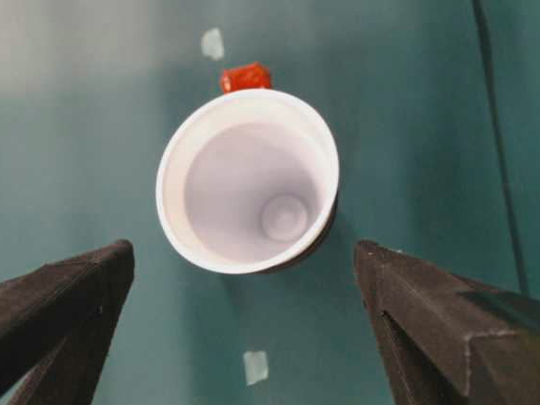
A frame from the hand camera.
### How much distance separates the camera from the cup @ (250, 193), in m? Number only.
0.302

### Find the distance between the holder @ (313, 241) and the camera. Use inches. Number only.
9.7

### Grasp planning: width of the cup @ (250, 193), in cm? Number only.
7.6

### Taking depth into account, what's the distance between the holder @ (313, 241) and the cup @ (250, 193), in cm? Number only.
6.6

